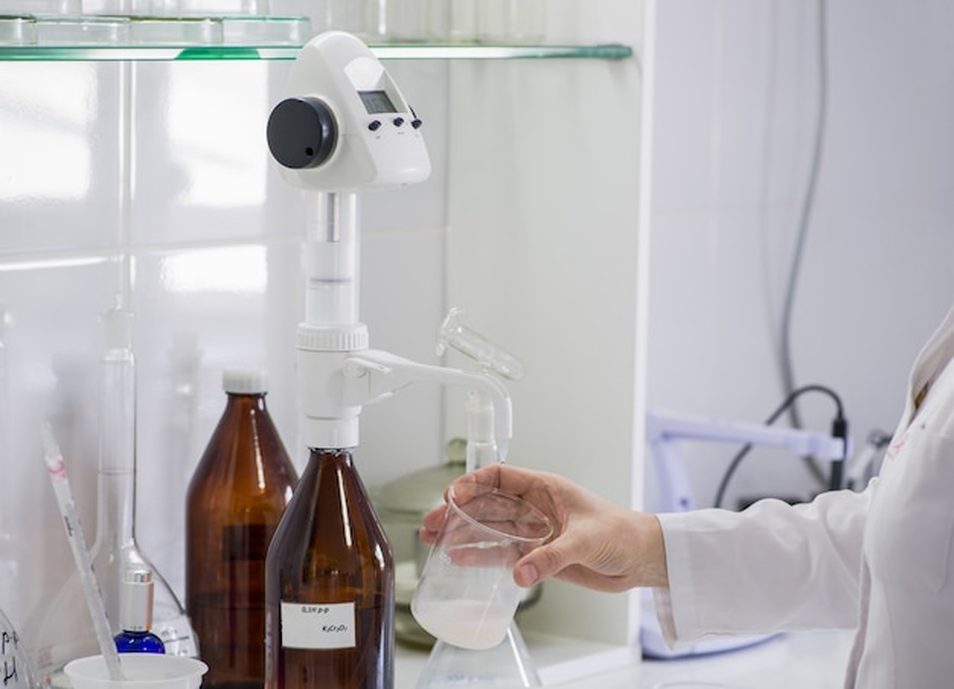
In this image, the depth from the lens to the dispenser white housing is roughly 1.9m.
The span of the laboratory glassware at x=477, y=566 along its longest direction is 0.1m.
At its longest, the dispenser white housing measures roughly 0.3m.
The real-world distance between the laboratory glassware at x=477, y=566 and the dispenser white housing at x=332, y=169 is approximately 0.3m.
